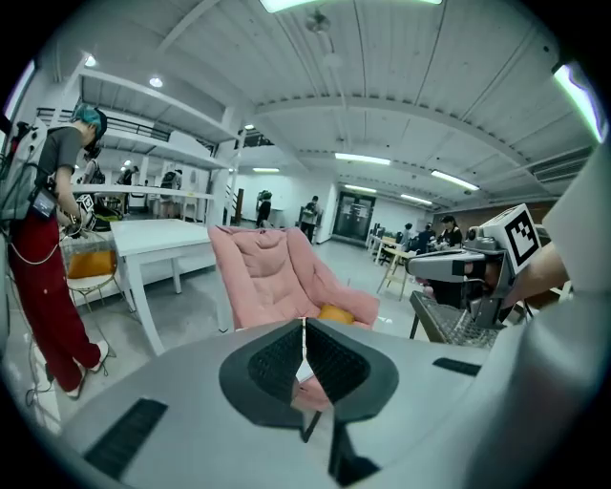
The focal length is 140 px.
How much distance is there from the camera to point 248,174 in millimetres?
5422

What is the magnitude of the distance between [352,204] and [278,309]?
5442mm

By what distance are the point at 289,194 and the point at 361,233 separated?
10.310 feet

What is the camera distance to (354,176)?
203.37 inches

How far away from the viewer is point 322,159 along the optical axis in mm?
3860

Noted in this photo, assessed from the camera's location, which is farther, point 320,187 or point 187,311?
point 320,187

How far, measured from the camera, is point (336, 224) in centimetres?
561.1

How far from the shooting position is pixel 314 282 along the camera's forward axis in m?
0.860

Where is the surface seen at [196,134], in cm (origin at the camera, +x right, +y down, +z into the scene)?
(-150.9, -155.7, 140.4)

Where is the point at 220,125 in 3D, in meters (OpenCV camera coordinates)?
(-1.001, -1.424, 1.251)

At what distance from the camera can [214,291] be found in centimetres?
142.6

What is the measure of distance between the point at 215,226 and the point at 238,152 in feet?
5.875

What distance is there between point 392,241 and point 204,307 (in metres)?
4.369

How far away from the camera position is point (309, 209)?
4.320 m

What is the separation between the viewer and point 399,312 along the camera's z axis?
5.441 feet

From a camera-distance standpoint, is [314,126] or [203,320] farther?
[314,126]

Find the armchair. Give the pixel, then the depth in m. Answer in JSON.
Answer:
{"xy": [278, 278], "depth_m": 0.759}
